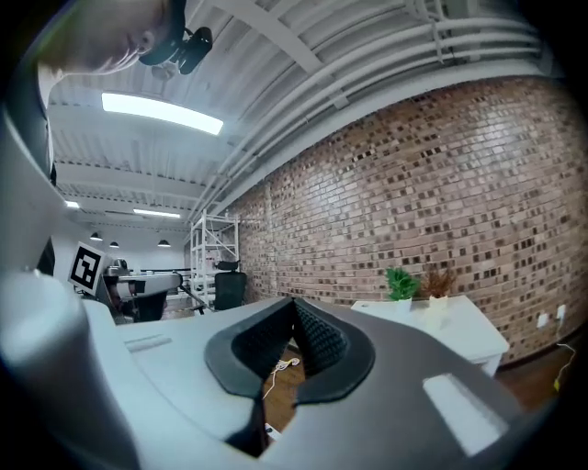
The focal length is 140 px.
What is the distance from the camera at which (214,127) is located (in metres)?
1.01

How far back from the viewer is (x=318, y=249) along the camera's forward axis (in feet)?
4.19

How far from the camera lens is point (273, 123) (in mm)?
1472

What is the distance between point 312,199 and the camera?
4.455 ft

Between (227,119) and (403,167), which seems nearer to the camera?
(403,167)

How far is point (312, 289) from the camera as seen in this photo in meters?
1.27

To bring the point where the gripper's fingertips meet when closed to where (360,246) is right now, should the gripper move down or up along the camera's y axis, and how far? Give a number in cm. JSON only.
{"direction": "down", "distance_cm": 7.0}

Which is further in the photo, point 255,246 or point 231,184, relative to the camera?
point 231,184

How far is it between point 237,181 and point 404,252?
2789 mm

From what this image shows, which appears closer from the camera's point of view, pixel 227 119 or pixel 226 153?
pixel 227 119

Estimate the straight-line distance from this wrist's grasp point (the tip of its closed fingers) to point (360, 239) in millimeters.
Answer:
1059

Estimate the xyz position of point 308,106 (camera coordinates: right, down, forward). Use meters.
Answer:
(0.121, -1.160, 1.048)

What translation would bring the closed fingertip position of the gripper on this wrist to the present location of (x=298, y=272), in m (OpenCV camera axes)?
(0.037, 0.377, 1.304)

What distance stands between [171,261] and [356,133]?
217.95 inches

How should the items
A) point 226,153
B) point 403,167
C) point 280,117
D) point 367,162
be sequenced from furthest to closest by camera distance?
point 226,153, point 280,117, point 367,162, point 403,167

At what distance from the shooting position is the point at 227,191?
112.52 inches

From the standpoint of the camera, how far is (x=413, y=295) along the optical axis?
2.395 feet

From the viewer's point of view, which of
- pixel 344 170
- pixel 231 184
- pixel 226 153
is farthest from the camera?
pixel 231 184

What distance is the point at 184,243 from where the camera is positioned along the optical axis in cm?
392.6

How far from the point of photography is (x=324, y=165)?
1290mm

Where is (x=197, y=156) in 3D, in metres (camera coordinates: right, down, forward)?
(-1.691, -1.282, 1.944)

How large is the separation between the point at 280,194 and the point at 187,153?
1.61m

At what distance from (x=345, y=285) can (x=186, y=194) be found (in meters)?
3.49

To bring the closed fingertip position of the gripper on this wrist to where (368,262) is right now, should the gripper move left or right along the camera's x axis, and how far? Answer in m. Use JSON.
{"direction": "right", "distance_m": 0.565}

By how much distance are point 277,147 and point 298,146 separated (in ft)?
1.32

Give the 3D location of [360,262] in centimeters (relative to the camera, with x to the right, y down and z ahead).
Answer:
(50.9, 25.2, 101.4)

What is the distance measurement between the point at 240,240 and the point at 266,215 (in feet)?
2.64
